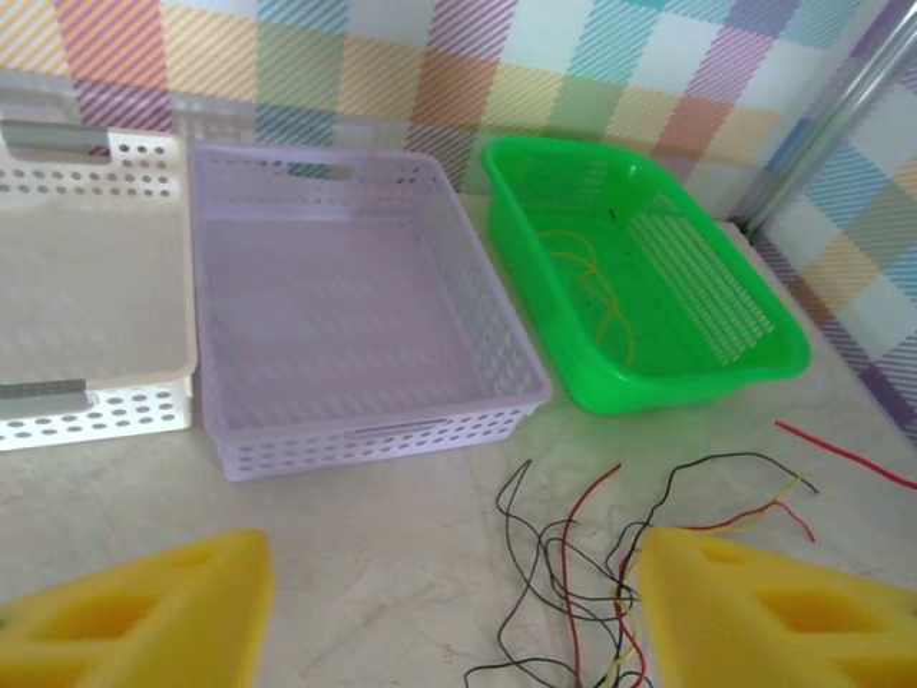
Q1. In this photo, is the gripper on the left or the right side of the lilac basket at column 374, row 432?
A) right
B) left
A1. A) right

Q2. Is the lilac basket at column 374, row 432 to the right of the white basket at column 99, row 409 or to the left of it, in the image?
A) left
B) right
A2. B) right

Q3. gripper goes 60 centimetres forward, fingertips past the lilac basket at column 374, row 432?
A) Yes
B) No
A3. A) Yes

Q4. Would the gripper fingertips undershoot the white basket at column 99, row 409 given a forward move of 34 centimetres?
A) Yes
B) No
A4. B) No

